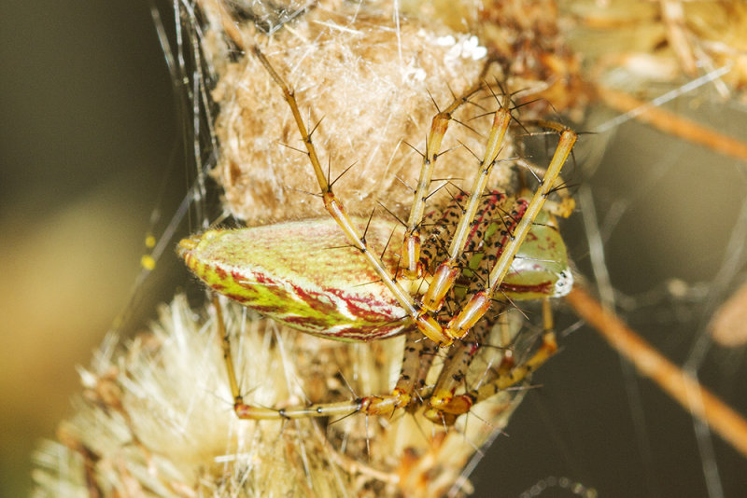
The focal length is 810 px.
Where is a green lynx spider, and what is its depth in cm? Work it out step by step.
Position in the image: (409, 272)
Opposite edges: (216, 309), (563, 247)
Apparent size = sqrt((563 - 216)**2 + (309 - 247)**2) = 352 px
True size ~ 1.7 cm
Depth = focal length * true size / apparent size = 810 * 1.7 / 352 = 3.9 cm
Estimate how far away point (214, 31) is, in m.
0.045
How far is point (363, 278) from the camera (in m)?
0.038
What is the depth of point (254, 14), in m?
0.044
